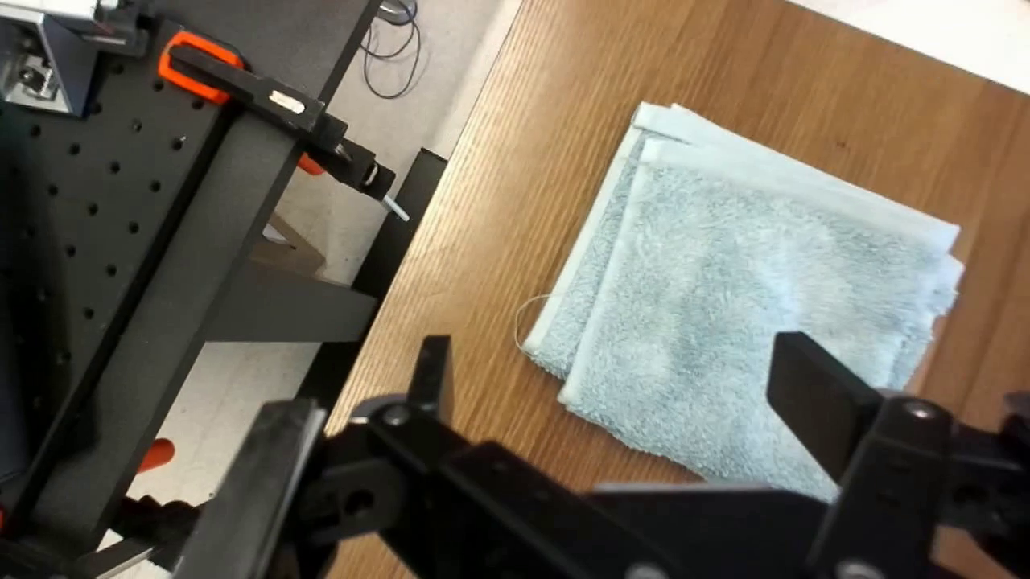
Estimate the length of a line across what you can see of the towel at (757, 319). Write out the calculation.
Physical span ≈ 19.0 cm
Edge pixels: (576, 242), (904, 383)
Span in the image = √((904 - 576)² + (383 - 242)²) = 357 px
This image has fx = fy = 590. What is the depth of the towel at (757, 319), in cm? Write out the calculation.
Depth = focal length · physical span / span in the image = 590 · 19.0 / 357 = 31.4 cm
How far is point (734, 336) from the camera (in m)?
0.322
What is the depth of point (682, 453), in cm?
31.7
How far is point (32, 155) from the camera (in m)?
0.329
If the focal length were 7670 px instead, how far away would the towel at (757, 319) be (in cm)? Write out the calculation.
Depth = focal length · physical span / span in the image = 7670 · 19.0 / 357 = 408.2 cm
